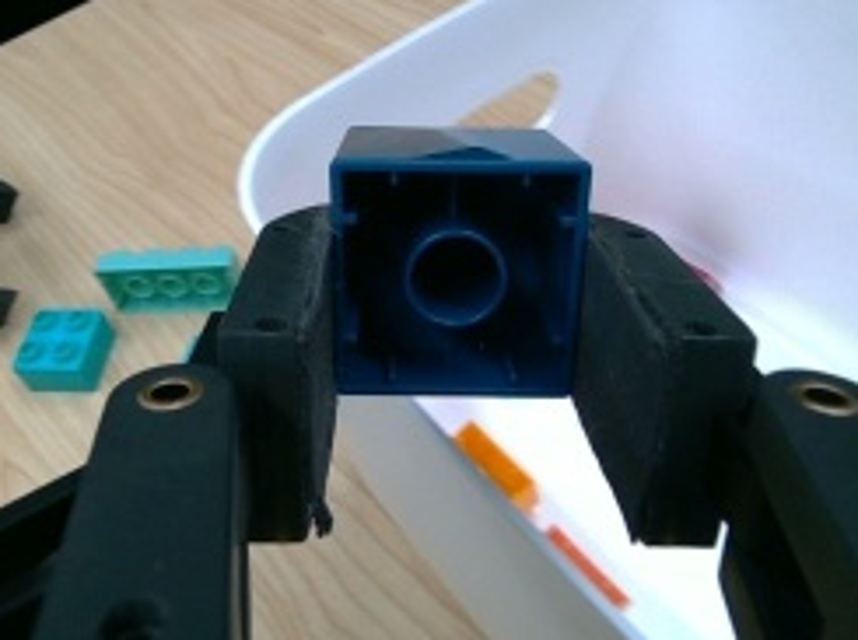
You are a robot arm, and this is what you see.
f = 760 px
the blue brick at [64, 347] span across - 37 millimetres
measured depth of the dark blue block - 106 millimetres
the blue brick at [64, 347] camera distance - 323 millimetres
